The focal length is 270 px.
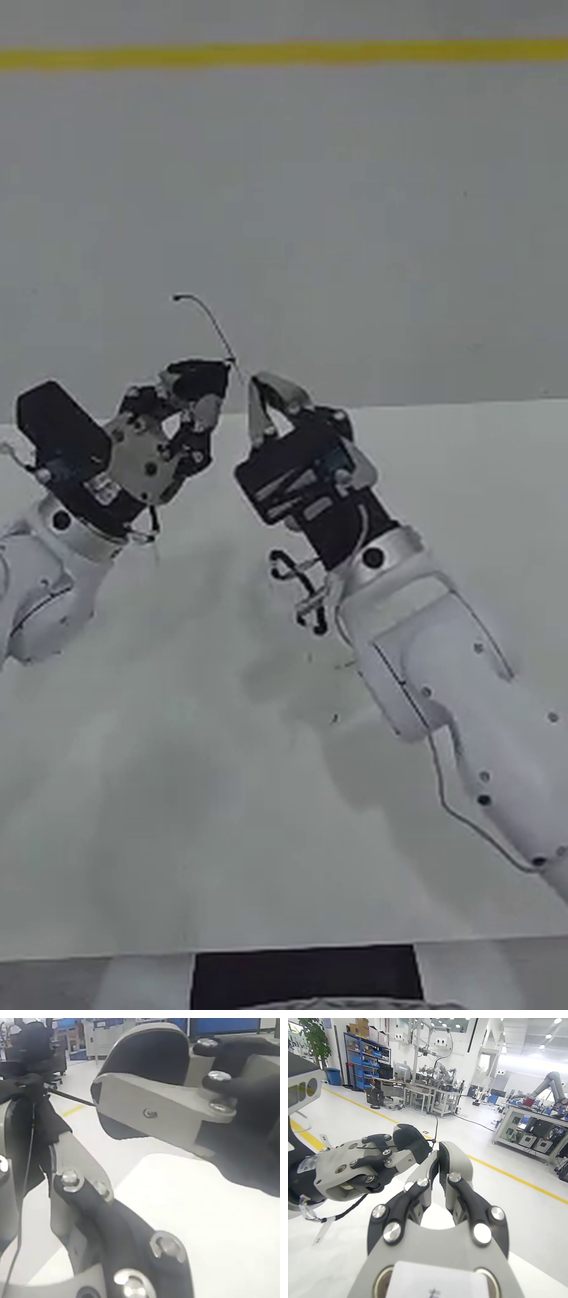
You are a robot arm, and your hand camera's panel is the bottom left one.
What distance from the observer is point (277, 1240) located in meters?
0.577

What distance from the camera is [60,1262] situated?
474 mm

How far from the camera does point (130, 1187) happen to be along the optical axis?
67.1 centimetres

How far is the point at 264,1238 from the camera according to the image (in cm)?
57.7

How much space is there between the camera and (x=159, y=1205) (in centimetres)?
63.0

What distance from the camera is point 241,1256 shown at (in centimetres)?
53.5

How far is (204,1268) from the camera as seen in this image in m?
0.506
